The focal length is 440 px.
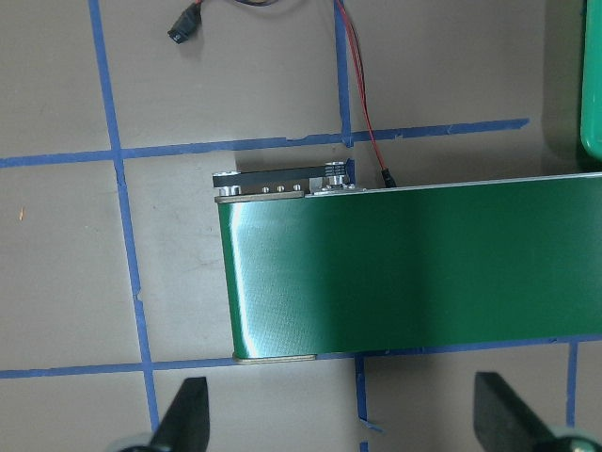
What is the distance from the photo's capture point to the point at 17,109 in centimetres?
44.4

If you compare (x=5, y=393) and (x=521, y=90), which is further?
(x=5, y=393)

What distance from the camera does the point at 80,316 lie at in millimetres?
485

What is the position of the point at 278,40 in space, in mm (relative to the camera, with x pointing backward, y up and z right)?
(-431, 184, -24)

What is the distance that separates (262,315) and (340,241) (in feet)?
0.327

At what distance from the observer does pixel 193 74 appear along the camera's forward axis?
437mm

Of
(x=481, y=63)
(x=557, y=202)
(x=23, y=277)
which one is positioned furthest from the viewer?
(x=23, y=277)

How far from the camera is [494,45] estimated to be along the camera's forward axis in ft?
1.411

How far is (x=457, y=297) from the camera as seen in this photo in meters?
0.401

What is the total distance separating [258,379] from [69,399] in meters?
0.221

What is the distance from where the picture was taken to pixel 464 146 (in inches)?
17.63

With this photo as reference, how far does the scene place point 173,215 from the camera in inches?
18.22

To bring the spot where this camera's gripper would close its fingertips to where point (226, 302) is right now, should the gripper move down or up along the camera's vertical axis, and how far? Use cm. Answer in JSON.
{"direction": "down", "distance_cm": 2.5}

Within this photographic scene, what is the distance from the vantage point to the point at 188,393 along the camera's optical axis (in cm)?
13.2

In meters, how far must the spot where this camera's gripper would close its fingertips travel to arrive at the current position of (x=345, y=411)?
0.377

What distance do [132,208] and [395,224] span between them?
0.274 metres

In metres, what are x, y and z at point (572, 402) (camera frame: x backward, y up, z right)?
(-0.497, -0.200, 0.308)

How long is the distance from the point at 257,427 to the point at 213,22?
1.455ft

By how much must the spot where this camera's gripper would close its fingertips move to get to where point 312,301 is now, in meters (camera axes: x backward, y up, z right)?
(-0.242, -0.011, -0.004)

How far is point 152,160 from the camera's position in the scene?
0.453m

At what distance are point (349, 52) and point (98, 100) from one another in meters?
0.258

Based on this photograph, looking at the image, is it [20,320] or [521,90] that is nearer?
[521,90]

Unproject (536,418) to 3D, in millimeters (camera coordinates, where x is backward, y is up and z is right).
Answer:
(-115, -50, 61)

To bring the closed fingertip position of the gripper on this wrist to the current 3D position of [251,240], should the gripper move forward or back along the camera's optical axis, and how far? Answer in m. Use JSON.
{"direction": "forward", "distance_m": 0.233}

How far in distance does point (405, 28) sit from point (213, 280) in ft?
1.066

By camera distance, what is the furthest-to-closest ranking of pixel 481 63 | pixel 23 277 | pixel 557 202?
1. pixel 23 277
2. pixel 481 63
3. pixel 557 202
